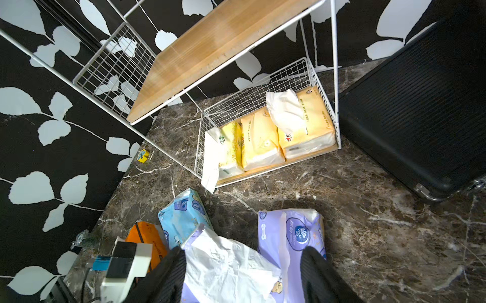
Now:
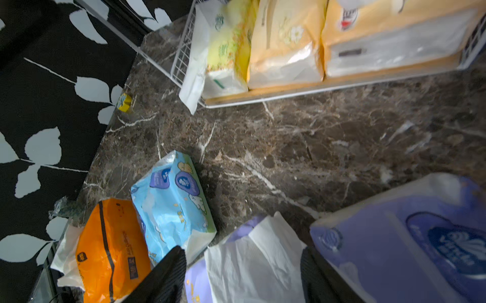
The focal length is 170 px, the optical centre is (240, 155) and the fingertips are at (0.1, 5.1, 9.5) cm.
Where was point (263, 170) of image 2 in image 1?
[243, 198]
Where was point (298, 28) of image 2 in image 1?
[267, 141]
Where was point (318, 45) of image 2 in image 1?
[279, 147]
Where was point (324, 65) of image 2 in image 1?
[284, 154]
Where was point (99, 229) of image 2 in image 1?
[138, 239]
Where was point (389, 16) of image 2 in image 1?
[304, 136]
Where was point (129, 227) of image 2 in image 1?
[156, 238]
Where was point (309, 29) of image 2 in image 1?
[273, 141]
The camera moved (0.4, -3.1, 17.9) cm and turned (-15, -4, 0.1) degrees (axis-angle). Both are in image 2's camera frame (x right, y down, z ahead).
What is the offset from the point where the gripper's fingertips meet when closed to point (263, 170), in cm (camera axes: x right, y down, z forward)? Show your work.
In image 1: (243, 198)
Lens distortion: small, but non-square pixels can throw off triangulation
Depth by eye ≈ 21.7 cm
Right of the camera = (x - centre x) × depth / focal length = (263 - 240) × 21.7 / 170 = 2.9 cm
Down from the camera = (y - centre y) × depth / focal length = (170 - 155) × 21.7 / 170 = 1.9 cm
From the fingertips = (right, down, depth) - fingertips = (2.9, 1.9, 21.7) - (0.1, 5.1, 9.5) = (2.8, -3.2, 12.2) cm
Would closing now pinch that exact spot? no
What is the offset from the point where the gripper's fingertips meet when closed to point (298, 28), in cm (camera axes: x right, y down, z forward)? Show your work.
In image 1: (267, 141)
Lens distortion: small, but non-square pixels can throw off triangulation
Depth by eye ≈ 15.9 cm
Right of the camera ≈ 5.4 cm
Down from the camera ≈ -11.1 cm
From the fingertips = (right, down, depth) - fingertips = (5.4, -11.1, 15.9) - (0.1, 5.1, 9.5) = (5.3, -16.2, 6.4) cm
Would closing now pinch that exact spot? no
